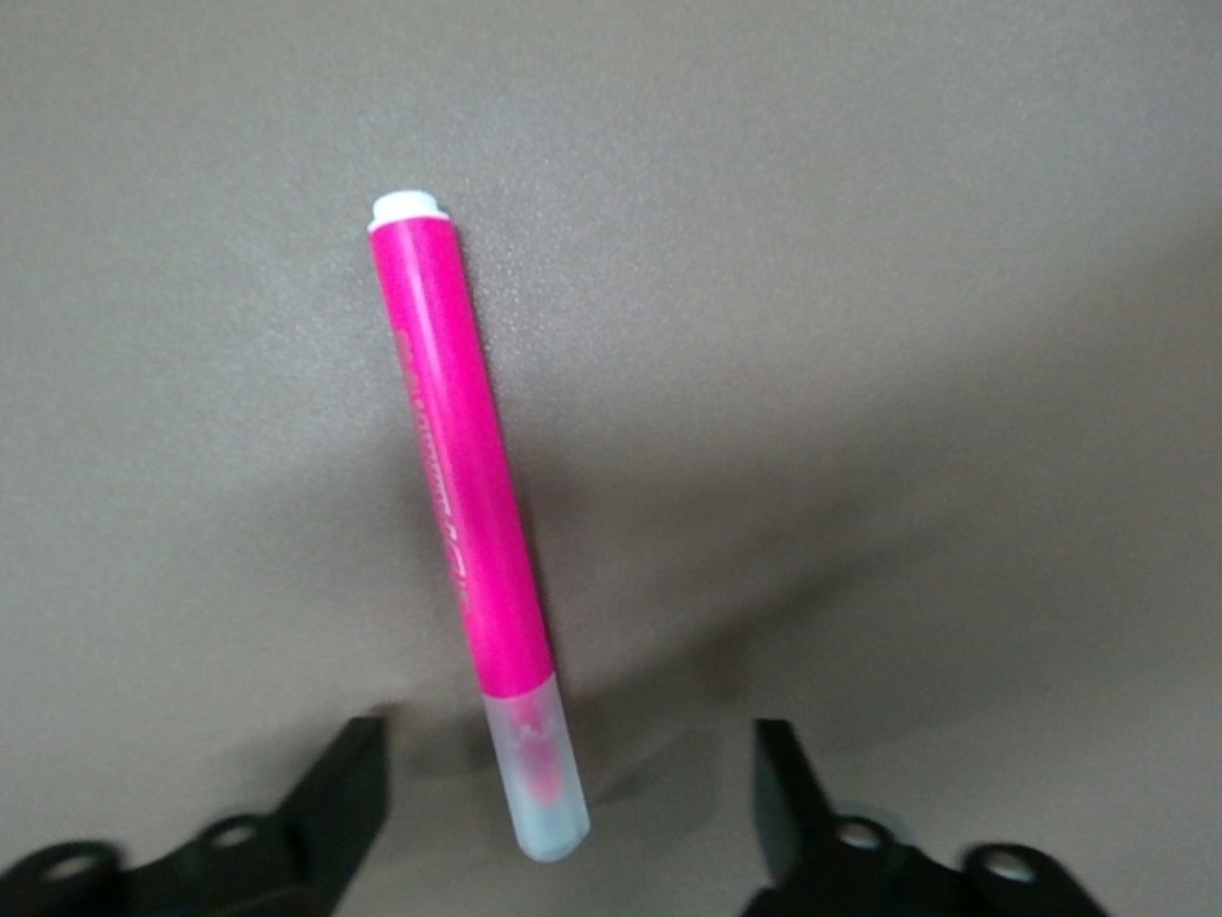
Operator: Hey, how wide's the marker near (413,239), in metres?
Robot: 0.014 metres
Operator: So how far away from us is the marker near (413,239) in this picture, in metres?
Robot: 0.129 metres
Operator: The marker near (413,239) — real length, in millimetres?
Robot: 132 millimetres
